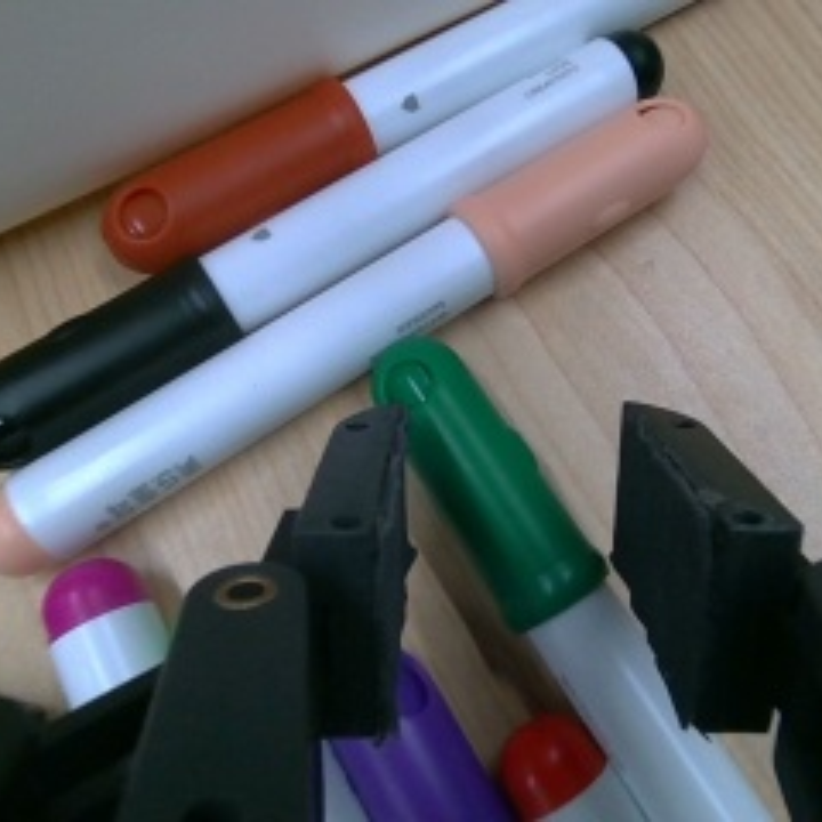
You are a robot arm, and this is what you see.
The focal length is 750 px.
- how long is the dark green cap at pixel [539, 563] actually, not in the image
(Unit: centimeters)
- Probably 4.6 centimeters.
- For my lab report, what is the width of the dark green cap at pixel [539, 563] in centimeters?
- That'd be about 1.6 centimeters.
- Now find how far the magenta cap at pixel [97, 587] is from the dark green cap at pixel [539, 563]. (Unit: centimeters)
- Straight line: 6.4 centimeters.
